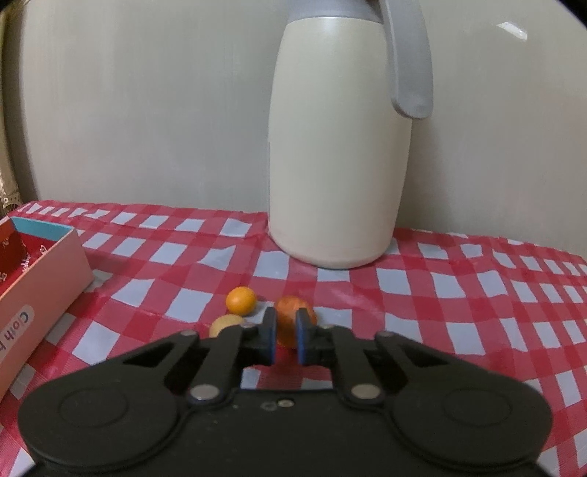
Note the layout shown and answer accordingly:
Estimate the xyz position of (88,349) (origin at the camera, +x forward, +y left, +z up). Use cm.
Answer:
(15.5, 14.8, -7.5)

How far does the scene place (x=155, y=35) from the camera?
0.872 ft

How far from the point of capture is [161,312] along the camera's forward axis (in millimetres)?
194

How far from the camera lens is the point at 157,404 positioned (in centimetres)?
4.9

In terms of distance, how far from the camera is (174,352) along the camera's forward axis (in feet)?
0.24

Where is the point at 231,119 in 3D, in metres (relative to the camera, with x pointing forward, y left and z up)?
(0.326, 0.072, 0.170)

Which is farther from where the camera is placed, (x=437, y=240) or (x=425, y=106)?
(x=437, y=240)

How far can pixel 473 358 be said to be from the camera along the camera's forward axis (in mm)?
155

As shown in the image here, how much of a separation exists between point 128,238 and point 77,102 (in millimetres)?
319

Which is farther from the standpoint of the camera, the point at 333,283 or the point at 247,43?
the point at 247,43

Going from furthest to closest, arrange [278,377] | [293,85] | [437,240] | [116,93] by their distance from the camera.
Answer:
[116,93]
[437,240]
[293,85]
[278,377]

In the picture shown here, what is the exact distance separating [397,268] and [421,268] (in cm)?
2.7

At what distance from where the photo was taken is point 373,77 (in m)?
0.15

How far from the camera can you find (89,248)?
0.866ft

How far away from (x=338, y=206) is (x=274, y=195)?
0.06m

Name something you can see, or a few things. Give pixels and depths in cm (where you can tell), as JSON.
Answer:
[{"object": "tall cream thermos jug", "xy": [338, 147], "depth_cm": 18.6}, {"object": "small orange fruit", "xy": [240, 301], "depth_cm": 19.0}, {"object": "pale yellow fruit", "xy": [226, 325]}, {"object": "orange-brown fruit", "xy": [290, 312]}]

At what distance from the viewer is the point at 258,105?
0.31 m

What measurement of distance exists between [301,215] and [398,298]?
0.11 m
